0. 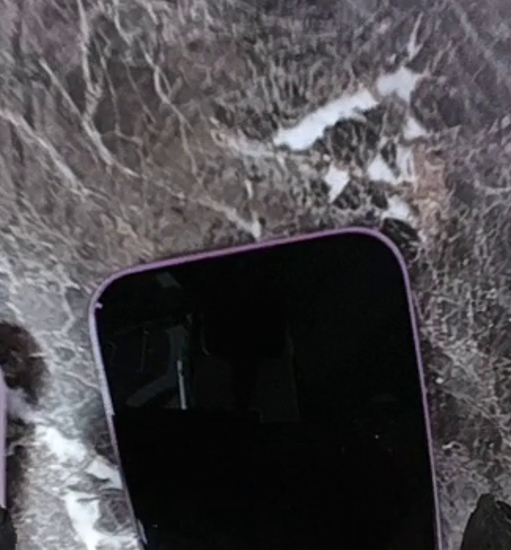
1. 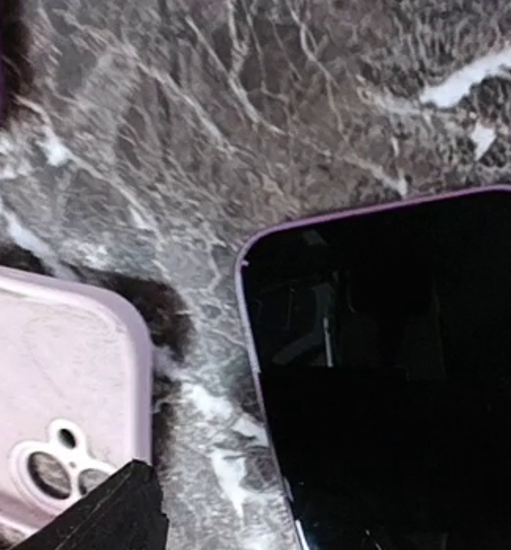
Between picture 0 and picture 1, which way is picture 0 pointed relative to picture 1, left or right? right
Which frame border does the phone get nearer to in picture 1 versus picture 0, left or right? right
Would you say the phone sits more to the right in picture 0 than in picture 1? no
